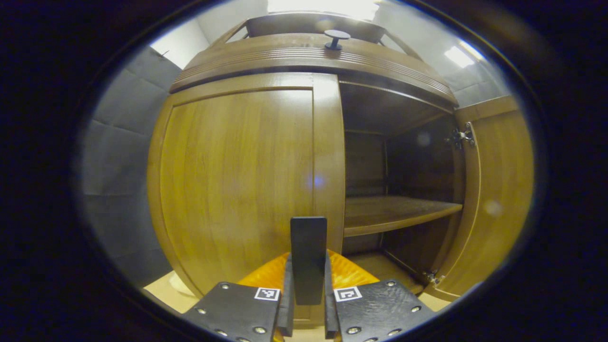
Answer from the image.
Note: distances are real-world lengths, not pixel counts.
The distance of point 286,81 from point 186,216 is about 23.1 cm.
Measured from the camera, point 295,78 is 16.6 cm away.
The distance between the camera and point 186,216 comes out to 13.8 cm.
The distance between the lens and point 286,81 is 16.5 cm.
The estimated distance from point 367,111 to point 295,78 is 20.0 cm.
From the lens, point 243,156 is about 15.3 cm away.
